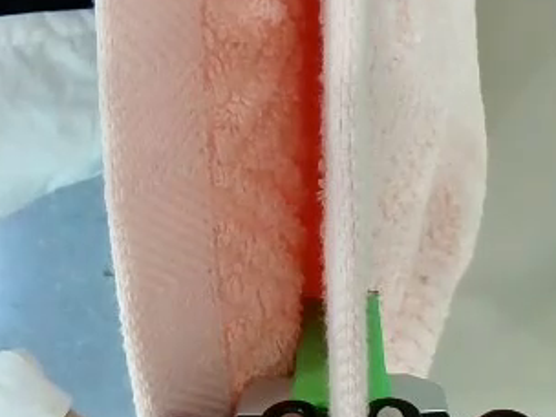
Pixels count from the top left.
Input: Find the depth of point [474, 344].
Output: 0.529 meters.
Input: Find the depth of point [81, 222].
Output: 1.778 meters.
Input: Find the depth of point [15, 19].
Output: 0.481 meters.
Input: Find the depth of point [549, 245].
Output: 0.483 meters.
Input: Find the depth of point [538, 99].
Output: 0.454 meters.
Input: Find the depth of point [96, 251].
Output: 1.788 meters.
